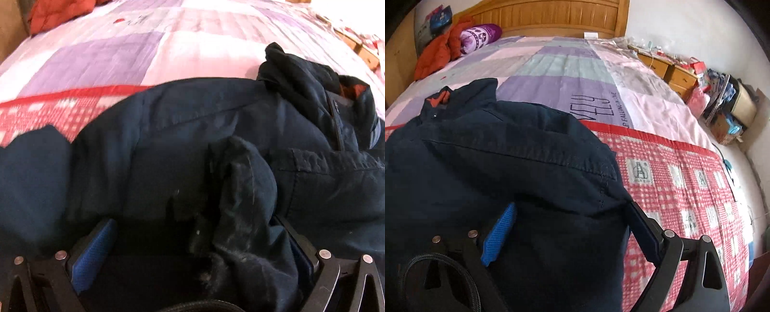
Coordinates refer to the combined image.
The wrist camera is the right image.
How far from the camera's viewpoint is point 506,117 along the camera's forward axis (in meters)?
0.179

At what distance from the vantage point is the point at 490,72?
15.78 inches

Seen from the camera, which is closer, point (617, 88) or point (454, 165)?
point (454, 165)

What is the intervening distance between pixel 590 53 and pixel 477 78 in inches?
22.89

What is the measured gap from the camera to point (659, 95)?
414 millimetres

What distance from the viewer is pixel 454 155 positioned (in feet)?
0.313

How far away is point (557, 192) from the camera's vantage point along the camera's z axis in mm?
105

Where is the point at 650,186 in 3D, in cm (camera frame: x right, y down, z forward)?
(10.7, 3.2, 18.5)

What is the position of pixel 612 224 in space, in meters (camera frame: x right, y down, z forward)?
(0.030, 0.047, 0.105)

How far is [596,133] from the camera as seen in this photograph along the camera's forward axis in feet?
0.763

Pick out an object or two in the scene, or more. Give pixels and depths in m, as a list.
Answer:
- quilted bed [572,70]: 0.420 m

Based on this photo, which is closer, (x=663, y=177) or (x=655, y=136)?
(x=663, y=177)

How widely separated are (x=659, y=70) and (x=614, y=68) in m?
1.061

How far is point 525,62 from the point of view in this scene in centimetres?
46.1

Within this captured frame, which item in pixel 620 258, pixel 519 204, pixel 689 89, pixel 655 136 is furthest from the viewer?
pixel 689 89

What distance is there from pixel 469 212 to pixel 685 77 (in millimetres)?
1937

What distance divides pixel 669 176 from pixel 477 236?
0.248 m

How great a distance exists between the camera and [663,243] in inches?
2.41
